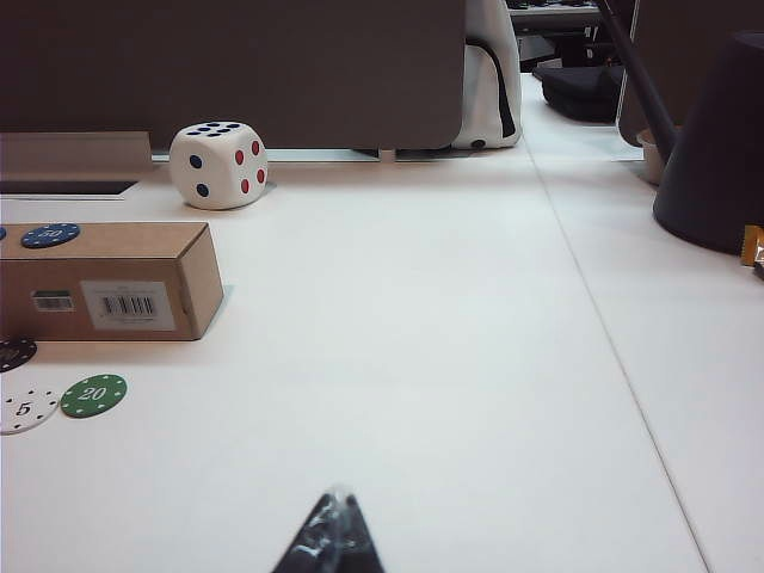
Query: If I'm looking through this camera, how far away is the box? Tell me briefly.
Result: I'd say 37.6 cm.
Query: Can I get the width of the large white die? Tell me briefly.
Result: About 10.6 cm across.
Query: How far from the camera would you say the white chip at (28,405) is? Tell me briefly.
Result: That's 34.1 cm.
